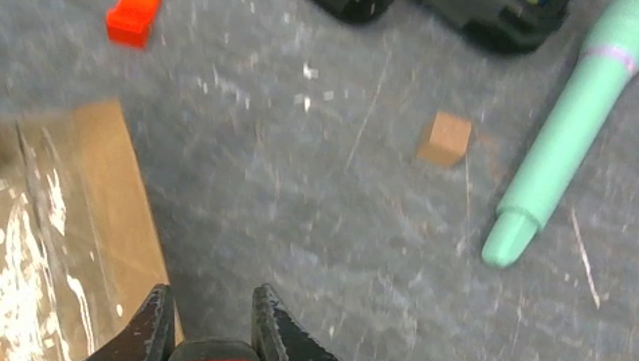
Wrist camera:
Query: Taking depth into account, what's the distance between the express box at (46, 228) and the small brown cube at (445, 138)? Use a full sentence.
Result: A straight line from the express box at (46, 228) to the small brown cube at (445, 138) would be 0.268 metres long.
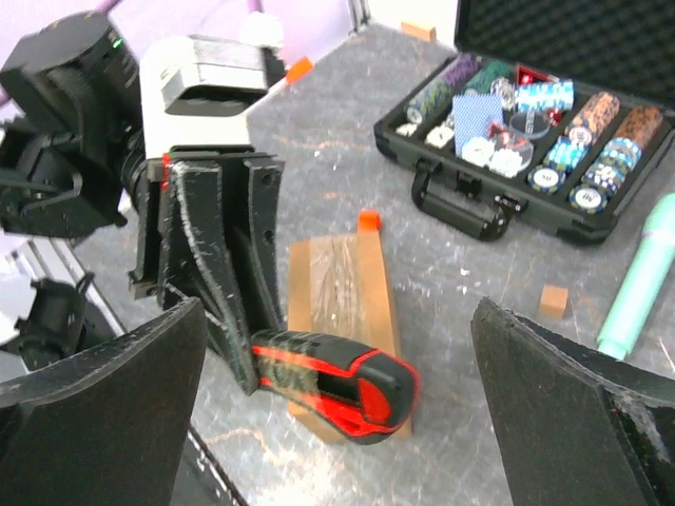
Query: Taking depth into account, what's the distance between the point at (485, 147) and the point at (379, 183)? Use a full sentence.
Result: A straight line from the point at (485, 147) to the point at (379, 183) would be 0.159 metres long.
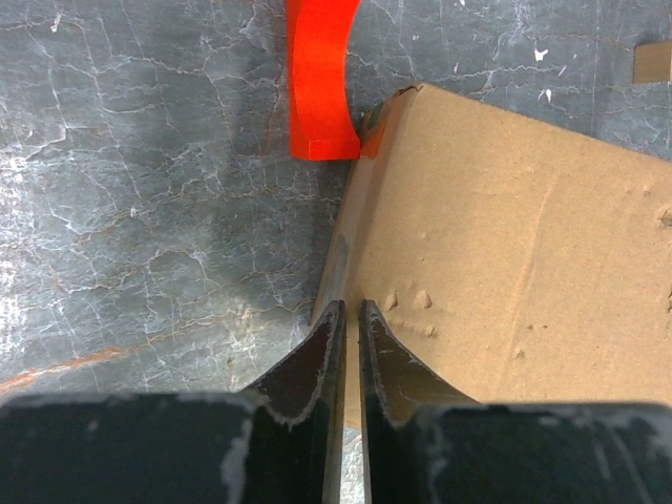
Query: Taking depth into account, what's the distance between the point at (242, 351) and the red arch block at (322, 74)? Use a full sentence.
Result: A straight line from the point at (242, 351) to the red arch block at (322, 74) would be 0.139 metres long.
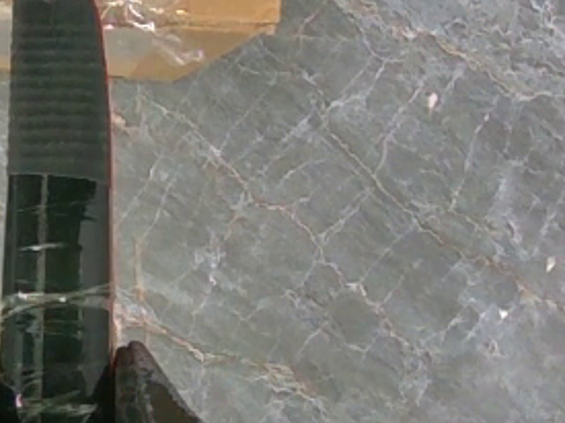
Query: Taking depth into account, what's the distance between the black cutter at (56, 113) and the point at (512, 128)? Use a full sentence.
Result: A straight line from the black cutter at (56, 113) to the point at (512, 128) would be 0.230 metres long.
